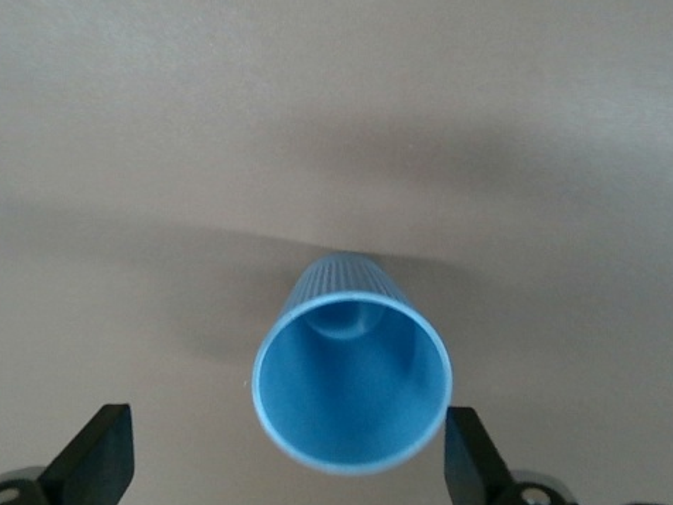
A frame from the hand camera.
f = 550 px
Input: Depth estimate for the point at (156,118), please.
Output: In camera coordinates, the point at (156,118) has a depth of 287 millimetres.
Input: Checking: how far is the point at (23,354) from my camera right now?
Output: The camera is separated from the point at (23,354) by 320 millimetres.
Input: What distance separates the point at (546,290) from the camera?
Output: The point at (546,290) is at a depth of 323 millimetres.
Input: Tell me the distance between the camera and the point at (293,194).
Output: Looking through the camera, the point at (293,194) is about 302 millimetres away.
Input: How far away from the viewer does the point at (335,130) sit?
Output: The point at (335,130) sits 293 millimetres from the camera.
